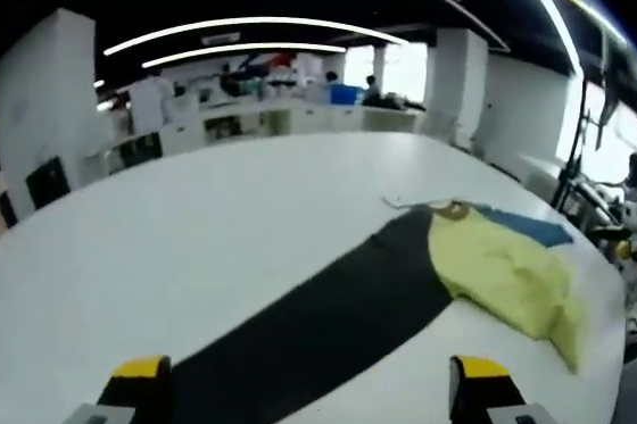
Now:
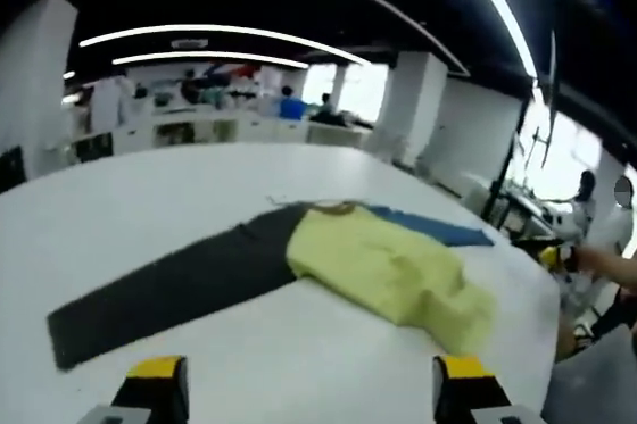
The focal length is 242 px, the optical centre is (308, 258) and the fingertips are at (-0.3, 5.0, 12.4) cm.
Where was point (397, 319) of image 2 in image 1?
[534, 333]
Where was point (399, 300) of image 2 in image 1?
[533, 315]
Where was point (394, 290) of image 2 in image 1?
[527, 304]
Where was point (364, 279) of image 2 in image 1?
[503, 293]
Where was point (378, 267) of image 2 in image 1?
[508, 279]
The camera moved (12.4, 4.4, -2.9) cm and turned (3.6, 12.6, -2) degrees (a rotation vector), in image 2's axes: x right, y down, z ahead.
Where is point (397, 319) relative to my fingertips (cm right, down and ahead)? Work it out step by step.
In image 1: (534, 333)
Lens distortion: too large to triangulate
Estimated depth ≈ 26.6 cm
Right of the camera ≈ 10.5 cm
Down from the camera ≈ 7.3 cm
From the fingertips = (right, down, depth) − fingertips = (10.5, 7.3, 26.6) − (-0.3, 5.0, 12.4) = (10.8, 2.3, 14.2) cm
Between the fingers? no
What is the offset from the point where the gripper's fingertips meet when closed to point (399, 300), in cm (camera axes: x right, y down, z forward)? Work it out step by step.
In image 1: (533, 315)
Lens distortion: too large to triangulate
Estimated depth ≈ 28.2 cm
Right of the camera ≈ 11.3 cm
Down from the camera ≈ 5.3 cm
From the fingertips = (right, down, depth) − fingertips = (11.3, 5.3, 28.2) − (-0.3, 5.0, 12.4) = (11.6, 0.3, 15.8) cm
Between the fingers? no
